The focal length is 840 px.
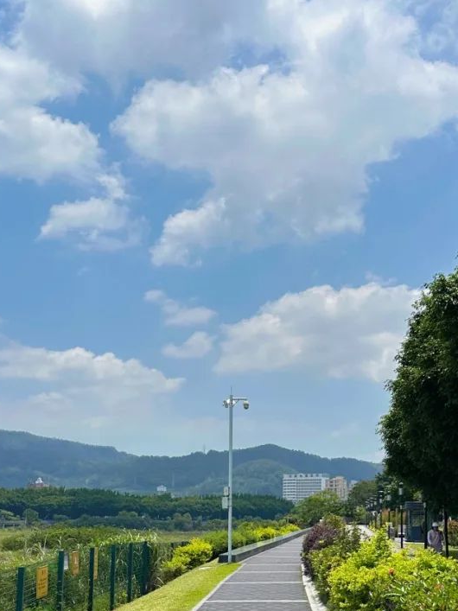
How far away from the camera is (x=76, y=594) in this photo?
17342 mm

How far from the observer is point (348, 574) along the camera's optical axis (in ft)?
40.8

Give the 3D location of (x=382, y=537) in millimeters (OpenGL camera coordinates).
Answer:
(2698, -4059, -14284)

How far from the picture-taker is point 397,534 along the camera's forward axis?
5687 centimetres

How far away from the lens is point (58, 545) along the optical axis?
2938 cm

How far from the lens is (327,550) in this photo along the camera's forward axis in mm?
18436

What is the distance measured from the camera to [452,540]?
40.0 meters

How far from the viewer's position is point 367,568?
12.3 metres

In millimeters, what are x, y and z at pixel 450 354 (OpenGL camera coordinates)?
(4784, -1081, -18047)

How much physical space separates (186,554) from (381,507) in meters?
37.7

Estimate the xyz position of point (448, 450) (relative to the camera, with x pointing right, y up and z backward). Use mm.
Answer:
(5882, -3894, -22092)

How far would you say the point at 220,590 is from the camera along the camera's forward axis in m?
20.7

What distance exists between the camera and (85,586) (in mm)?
17996
